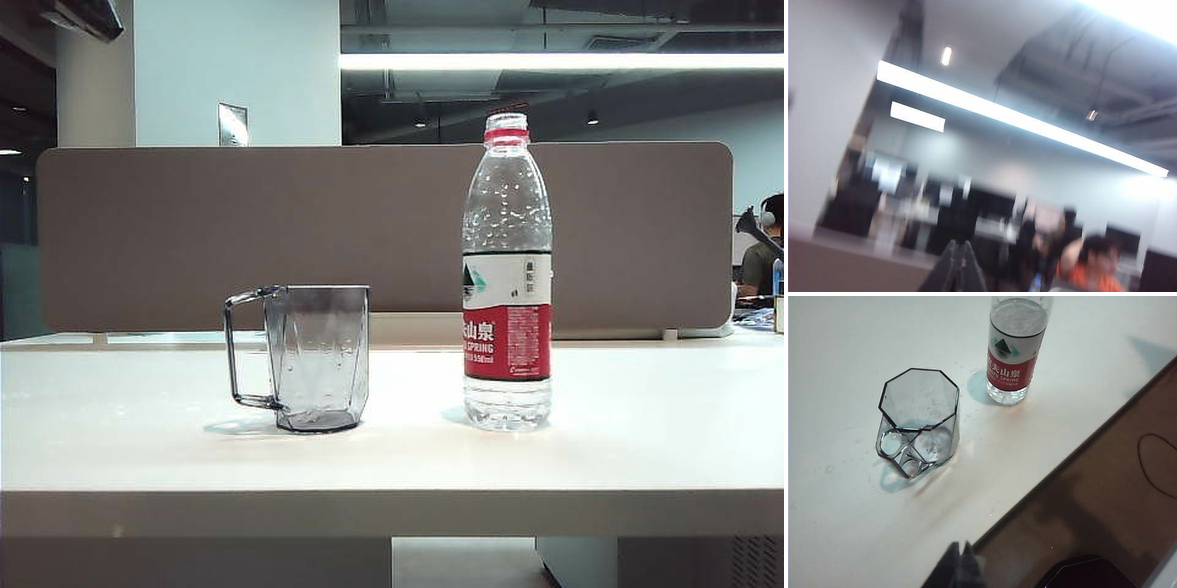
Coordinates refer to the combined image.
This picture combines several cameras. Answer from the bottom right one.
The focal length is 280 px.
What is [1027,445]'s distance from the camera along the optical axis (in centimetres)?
37.8

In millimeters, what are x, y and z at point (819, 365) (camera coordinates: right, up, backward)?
(-259, 119, -428)

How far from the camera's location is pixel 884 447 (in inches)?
10.53

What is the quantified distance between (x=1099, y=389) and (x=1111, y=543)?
75.8cm

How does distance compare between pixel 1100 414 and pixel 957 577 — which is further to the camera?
pixel 1100 414

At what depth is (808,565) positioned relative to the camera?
29.7 cm

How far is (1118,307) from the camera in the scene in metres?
0.530

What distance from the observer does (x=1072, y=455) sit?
15.31 inches

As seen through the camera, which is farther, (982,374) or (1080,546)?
(1080,546)

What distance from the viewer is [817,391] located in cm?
40.4

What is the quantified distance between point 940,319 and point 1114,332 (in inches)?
12.18

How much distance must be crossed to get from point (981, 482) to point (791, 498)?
0.747 ft

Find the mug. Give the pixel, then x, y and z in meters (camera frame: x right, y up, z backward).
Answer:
(918, 423), at (-0.095, 0.027, -0.380)

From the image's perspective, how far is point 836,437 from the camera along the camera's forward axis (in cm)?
37.1

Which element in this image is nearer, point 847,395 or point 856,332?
point 847,395

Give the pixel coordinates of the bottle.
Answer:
(1014,352)

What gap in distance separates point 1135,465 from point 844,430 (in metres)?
1.124

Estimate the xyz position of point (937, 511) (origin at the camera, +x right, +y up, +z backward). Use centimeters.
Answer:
(-6.0, -8.2, -33.0)

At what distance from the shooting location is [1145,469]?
1.142 meters
